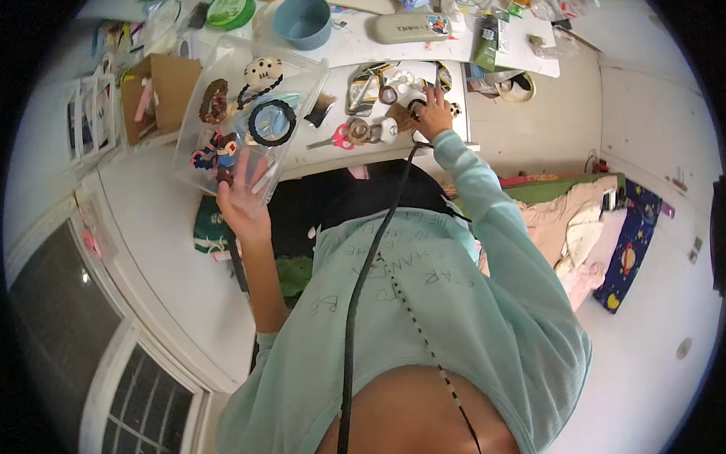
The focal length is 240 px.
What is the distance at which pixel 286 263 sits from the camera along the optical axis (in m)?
0.846

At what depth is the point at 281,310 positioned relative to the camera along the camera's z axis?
0.356m

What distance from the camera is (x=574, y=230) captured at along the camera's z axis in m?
0.941

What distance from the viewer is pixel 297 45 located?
35.2 cm

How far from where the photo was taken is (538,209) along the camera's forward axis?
891 mm

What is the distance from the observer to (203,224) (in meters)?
0.853

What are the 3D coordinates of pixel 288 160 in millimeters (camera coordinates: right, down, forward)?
(-180, -162, 539)

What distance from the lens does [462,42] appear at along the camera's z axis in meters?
0.368

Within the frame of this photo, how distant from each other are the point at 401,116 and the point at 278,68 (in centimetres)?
33.5

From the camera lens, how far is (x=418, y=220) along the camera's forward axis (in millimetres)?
403

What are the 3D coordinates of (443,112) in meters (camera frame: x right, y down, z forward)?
(0.161, -0.232, 0.417)

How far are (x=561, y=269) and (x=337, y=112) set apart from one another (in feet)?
5.022

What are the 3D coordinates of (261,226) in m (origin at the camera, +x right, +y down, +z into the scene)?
(-0.146, -0.001, 0.320)

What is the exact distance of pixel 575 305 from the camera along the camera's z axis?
1.154m
